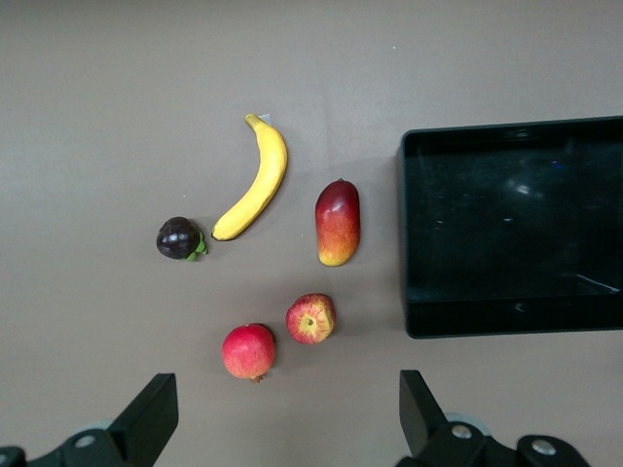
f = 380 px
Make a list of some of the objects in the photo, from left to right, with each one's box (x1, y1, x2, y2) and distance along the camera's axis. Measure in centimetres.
yellow banana: [211, 114, 287, 240]; 52.9 cm
red pomegranate: [222, 323, 275, 383]; 53.8 cm
red yellow apple: [286, 293, 336, 344]; 52.5 cm
red mango: [315, 179, 360, 267]; 50.9 cm
black plastic tray: [399, 117, 623, 338]; 54.5 cm

